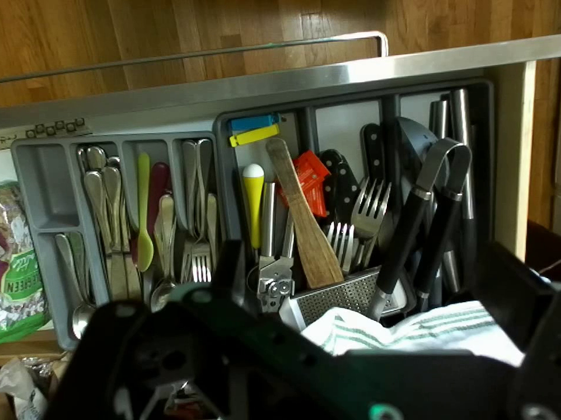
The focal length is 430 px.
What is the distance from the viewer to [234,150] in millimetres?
548

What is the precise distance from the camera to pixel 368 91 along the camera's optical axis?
524 mm

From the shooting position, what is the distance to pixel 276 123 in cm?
54.3

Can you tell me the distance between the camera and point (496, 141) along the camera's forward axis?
1.722 ft

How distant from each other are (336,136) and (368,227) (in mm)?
125

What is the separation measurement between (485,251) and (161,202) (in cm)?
47.0

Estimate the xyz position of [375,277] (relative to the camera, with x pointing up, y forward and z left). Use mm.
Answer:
(-89, 565, -125)

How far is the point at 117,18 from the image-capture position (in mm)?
1166

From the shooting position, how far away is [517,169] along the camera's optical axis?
0.500 meters

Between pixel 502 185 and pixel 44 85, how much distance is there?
121.5cm

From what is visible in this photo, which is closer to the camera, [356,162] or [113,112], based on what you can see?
[113,112]

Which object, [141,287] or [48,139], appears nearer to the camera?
[48,139]

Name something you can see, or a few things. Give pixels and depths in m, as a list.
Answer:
- grater (349, 297): 0.572 m

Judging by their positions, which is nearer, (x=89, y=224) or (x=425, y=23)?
(x=89, y=224)

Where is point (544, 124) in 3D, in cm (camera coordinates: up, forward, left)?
(24.9, 125.7, -76.7)

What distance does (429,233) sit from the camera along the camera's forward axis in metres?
0.522

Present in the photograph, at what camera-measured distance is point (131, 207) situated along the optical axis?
1.834 ft

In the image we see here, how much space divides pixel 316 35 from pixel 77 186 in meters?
0.874
